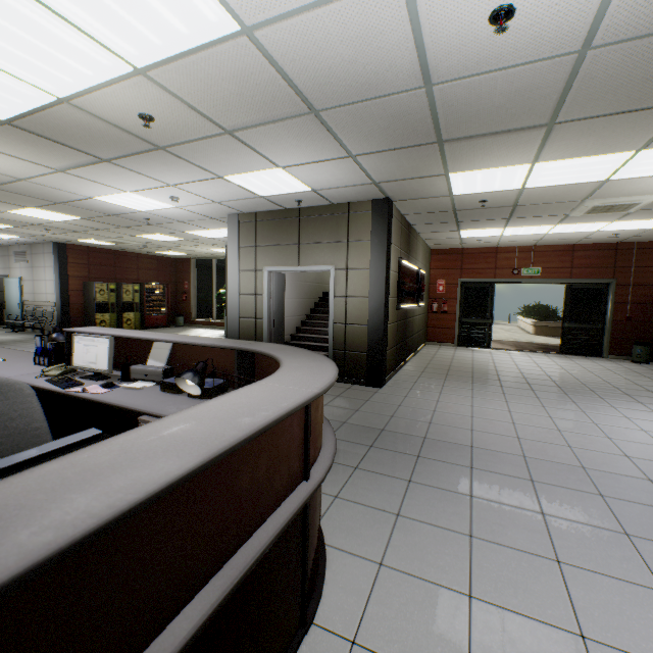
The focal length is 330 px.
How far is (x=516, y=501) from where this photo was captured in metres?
2.64

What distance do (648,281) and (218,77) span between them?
1162 cm

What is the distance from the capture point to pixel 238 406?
3.97 feet

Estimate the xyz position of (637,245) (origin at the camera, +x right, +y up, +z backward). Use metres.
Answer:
(8.56, 2.23, -8.99)

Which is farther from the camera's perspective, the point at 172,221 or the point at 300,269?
the point at 172,221

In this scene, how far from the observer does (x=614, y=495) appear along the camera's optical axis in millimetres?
2754

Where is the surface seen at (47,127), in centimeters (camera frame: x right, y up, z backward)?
(-288, 206, -337)

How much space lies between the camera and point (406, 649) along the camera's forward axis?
59.5 inches

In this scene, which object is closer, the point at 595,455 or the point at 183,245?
the point at 595,455

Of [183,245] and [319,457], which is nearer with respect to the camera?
[319,457]

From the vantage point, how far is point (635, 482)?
9.73 feet

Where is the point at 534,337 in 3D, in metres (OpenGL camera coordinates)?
(12.57, -0.65, -19.77)

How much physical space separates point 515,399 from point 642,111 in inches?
156

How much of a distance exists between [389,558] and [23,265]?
1634cm

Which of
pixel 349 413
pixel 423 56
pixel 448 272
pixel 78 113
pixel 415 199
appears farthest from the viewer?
pixel 448 272

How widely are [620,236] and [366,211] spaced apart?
7220 mm

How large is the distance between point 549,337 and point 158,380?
74.7 feet

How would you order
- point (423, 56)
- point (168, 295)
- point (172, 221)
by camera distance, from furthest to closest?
1. point (168, 295)
2. point (172, 221)
3. point (423, 56)

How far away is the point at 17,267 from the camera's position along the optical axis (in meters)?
12.7

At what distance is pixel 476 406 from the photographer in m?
4.95

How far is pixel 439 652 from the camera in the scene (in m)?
1.50

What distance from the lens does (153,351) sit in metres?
3.17

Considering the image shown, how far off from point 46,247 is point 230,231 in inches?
373
